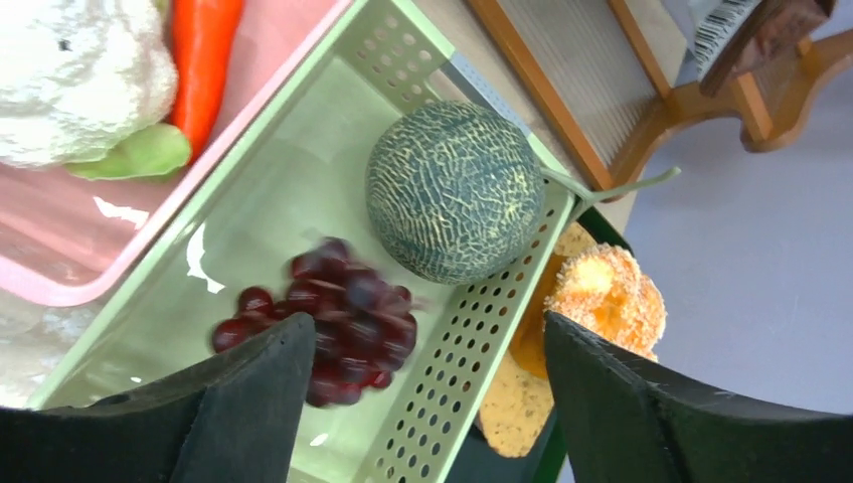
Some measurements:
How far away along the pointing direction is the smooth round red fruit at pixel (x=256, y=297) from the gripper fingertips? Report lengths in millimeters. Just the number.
56
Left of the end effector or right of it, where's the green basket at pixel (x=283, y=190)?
left
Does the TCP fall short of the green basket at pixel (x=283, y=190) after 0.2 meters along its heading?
no
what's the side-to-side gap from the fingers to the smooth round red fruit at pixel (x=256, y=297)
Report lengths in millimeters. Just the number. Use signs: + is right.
-92
